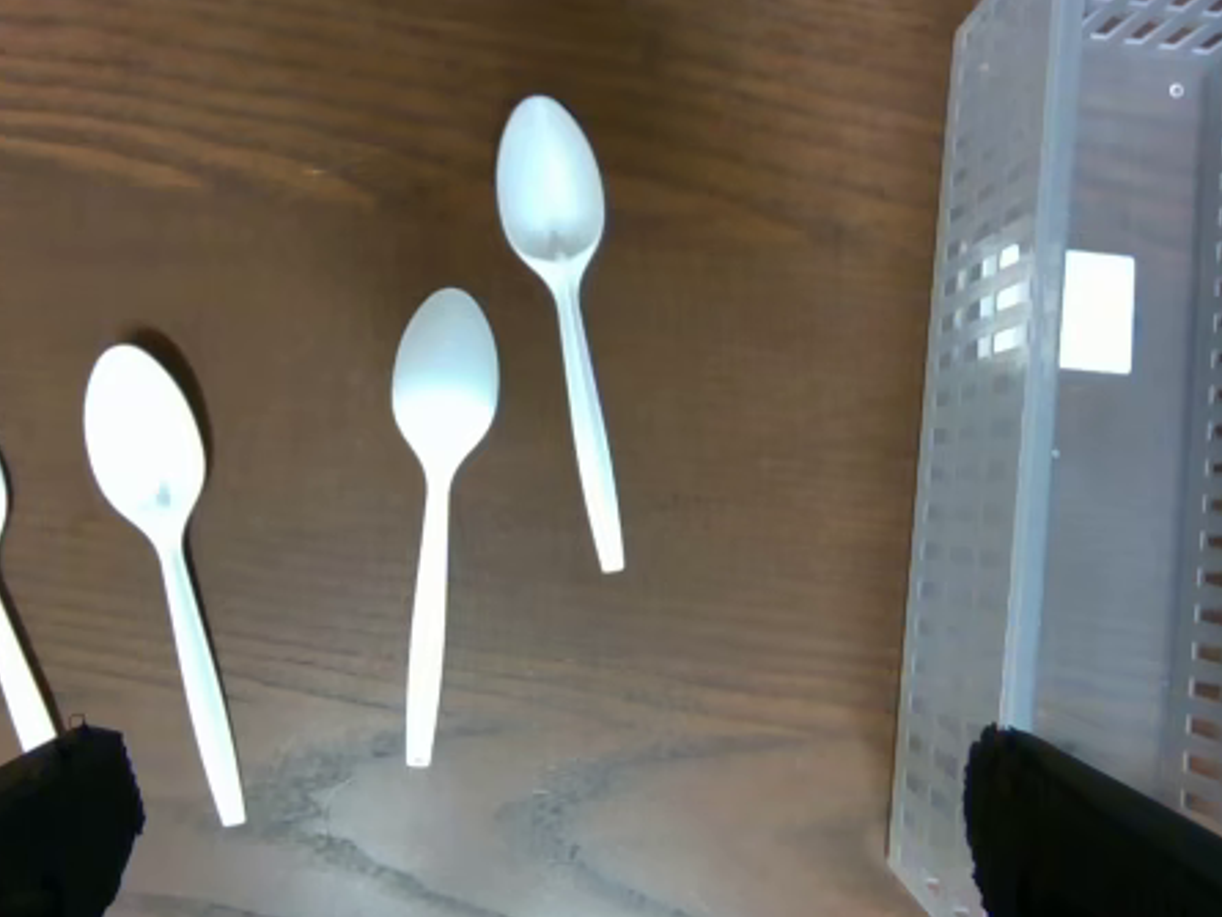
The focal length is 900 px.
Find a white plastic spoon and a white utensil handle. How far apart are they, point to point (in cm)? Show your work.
White plastic spoon: pixel (443, 369), depth ≈ 31.6 cm
White utensil handle: pixel (207, 698), depth ≈ 30.9 cm
Offset across the image ≈ 14.1 cm
Depth offset = 31.6 − 30.9 = 0.7 cm
Total distance = √(offset across the image² + depth offset²) = √(14.1² + 0.7²) = 14.1 cm
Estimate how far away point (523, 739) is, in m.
0.317
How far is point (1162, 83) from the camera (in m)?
0.340
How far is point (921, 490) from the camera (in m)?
0.326
